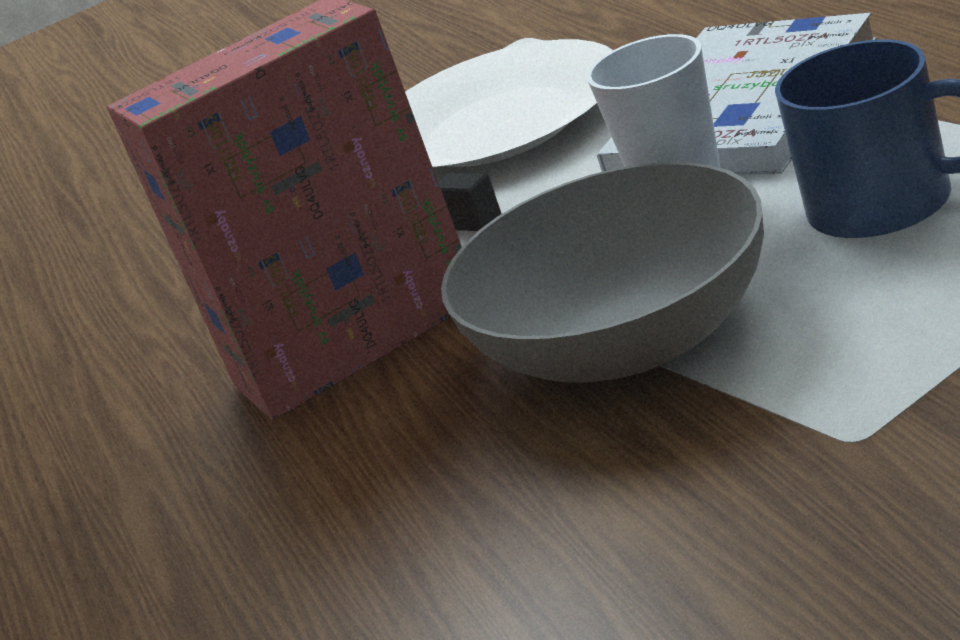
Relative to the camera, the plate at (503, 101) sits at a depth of 137.0 cm.
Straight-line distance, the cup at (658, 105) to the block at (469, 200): 18.1 cm.
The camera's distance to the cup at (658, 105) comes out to 104.9 cm.
